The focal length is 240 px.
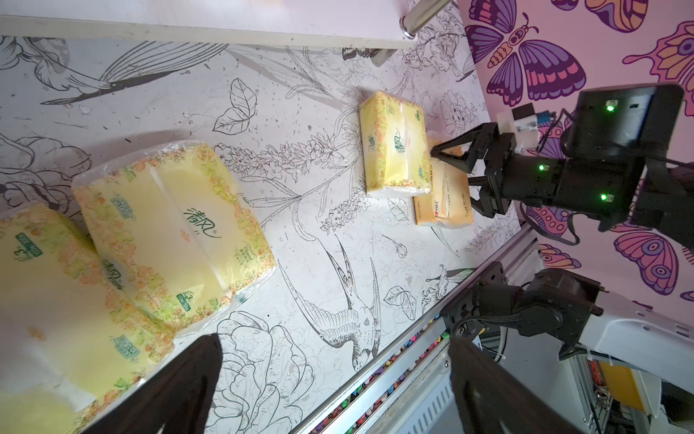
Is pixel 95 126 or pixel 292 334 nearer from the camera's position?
pixel 95 126

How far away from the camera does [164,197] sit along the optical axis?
187 millimetres

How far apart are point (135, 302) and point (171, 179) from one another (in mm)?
87

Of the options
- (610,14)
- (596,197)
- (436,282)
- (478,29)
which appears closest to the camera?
(596,197)

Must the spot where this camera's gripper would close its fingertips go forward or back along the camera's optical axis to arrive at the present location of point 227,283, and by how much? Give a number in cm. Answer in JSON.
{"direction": "forward", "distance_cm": 10.6}

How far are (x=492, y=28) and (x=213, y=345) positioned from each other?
2.461 feet

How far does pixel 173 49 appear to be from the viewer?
0.236m

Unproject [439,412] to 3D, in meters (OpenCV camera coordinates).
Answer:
(0.148, 0.267, 0.346)

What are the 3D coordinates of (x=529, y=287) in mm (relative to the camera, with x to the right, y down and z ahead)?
(281, 101, 352)

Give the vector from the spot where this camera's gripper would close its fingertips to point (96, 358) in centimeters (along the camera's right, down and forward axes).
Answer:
(-14.7, 3.4, 5.4)

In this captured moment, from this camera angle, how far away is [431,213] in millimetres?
364

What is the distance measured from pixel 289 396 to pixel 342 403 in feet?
0.222

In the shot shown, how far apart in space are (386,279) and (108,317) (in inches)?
11.04

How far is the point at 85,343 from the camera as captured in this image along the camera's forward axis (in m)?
0.148

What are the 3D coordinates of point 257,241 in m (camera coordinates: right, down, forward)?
(-0.070, 0.024, 0.217)

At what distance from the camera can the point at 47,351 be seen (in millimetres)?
139

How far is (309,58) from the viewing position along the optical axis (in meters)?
0.317

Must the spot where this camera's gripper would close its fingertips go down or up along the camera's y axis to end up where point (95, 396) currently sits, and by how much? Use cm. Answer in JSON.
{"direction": "down", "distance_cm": 5.4}

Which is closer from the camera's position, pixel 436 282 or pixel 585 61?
pixel 436 282

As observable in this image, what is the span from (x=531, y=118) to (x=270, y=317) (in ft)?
1.384

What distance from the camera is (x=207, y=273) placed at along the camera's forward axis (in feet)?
0.639

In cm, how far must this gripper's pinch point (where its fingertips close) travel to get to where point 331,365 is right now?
21.3

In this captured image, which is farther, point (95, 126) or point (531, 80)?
point (531, 80)

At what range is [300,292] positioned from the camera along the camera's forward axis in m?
0.269

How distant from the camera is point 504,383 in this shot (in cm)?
7.0

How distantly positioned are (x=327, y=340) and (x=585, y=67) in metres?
0.642

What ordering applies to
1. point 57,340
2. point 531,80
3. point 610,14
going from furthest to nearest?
point 531,80 → point 610,14 → point 57,340
